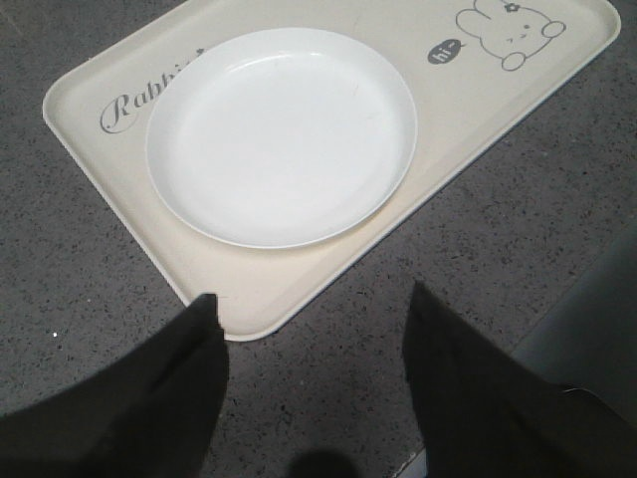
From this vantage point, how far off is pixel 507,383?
7.8 centimeters

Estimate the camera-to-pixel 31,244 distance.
32.7 centimeters

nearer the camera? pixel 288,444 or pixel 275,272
Pixel 288,444

